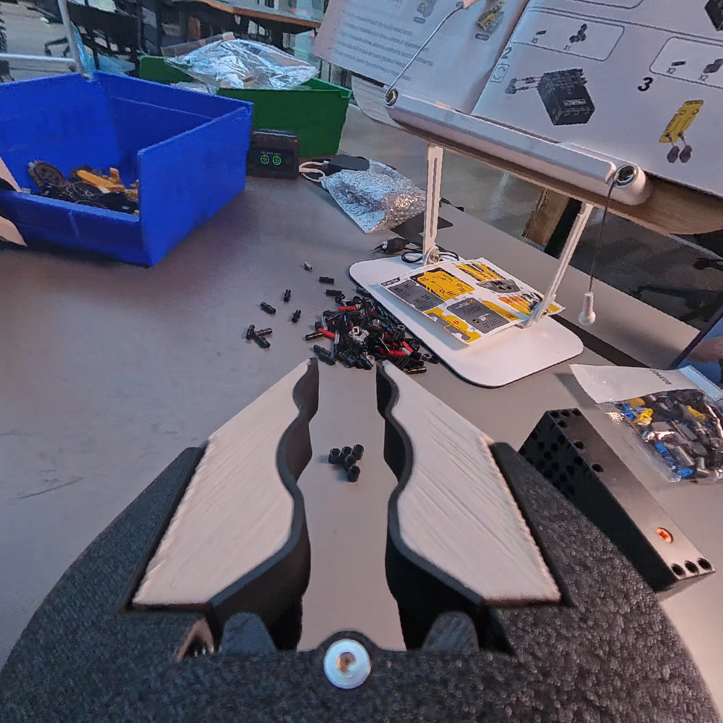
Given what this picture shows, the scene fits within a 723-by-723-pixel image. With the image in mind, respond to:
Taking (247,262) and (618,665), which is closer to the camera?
(618,665)

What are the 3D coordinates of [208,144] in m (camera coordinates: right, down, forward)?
(-0.162, -0.225, 0.452)

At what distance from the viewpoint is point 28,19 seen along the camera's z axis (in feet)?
15.549

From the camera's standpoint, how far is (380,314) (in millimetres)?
403

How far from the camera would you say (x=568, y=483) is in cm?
22.9

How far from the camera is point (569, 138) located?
28.5cm

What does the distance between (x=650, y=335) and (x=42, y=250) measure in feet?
2.105

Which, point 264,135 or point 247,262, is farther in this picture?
point 264,135

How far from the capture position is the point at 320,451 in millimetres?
264

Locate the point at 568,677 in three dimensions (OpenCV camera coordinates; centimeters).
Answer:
(2.8, 4.3, 5.0)

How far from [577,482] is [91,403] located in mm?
306

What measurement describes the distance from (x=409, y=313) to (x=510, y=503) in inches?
13.60

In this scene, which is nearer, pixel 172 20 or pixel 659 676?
pixel 659 676

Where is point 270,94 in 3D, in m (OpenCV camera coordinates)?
(-0.138, -0.396, 0.658)

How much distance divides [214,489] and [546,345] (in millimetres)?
392

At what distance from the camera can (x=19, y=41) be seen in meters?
4.077

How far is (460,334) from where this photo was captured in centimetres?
38.5

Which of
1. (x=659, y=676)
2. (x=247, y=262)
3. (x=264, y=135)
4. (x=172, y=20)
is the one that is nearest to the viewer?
(x=659, y=676)

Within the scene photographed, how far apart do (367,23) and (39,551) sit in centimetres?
45.9

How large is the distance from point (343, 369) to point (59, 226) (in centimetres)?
29.0

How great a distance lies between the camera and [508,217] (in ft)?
9.784

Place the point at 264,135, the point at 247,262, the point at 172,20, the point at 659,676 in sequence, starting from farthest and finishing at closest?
the point at 172,20 > the point at 264,135 > the point at 247,262 > the point at 659,676

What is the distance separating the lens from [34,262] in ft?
1.252
